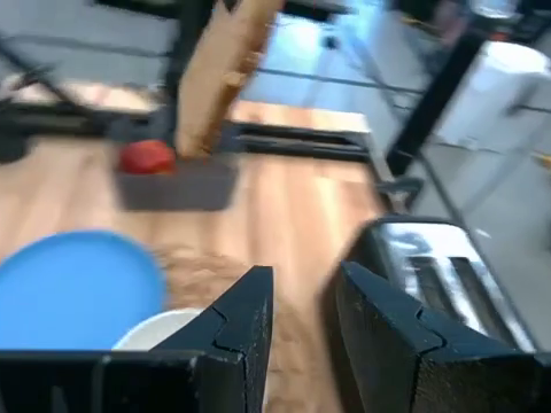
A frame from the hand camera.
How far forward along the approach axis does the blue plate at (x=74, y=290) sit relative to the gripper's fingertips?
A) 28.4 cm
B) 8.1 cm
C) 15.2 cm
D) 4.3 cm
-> A
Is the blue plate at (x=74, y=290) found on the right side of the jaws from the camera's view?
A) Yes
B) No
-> B
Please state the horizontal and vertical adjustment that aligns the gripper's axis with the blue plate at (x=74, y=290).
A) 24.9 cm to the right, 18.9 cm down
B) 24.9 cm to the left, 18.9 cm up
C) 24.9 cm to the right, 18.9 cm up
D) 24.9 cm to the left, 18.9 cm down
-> D
